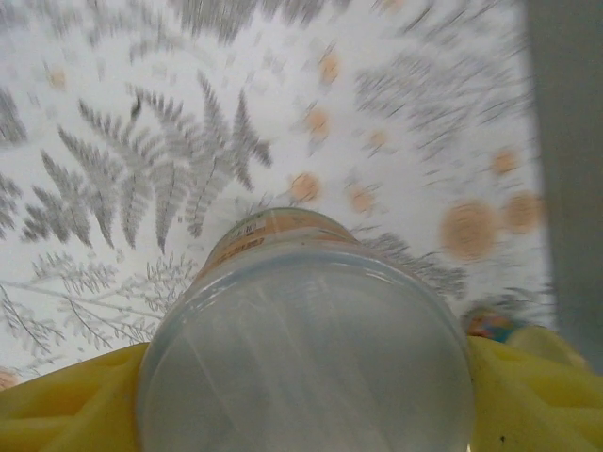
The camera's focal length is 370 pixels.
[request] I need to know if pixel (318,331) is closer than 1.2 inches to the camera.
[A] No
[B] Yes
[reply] [A] No
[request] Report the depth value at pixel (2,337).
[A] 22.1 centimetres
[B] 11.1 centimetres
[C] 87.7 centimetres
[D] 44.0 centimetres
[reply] [A] 22.1 centimetres
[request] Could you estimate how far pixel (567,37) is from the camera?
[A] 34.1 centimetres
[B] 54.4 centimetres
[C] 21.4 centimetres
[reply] [C] 21.4 centimetres
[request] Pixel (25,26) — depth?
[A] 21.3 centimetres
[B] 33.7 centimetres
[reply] [A] 21.3 centimetres
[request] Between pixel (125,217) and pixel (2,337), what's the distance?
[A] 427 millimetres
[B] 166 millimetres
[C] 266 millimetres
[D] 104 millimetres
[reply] [D] 104 millimetres
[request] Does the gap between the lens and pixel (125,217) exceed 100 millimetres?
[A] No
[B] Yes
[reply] [B] Yes
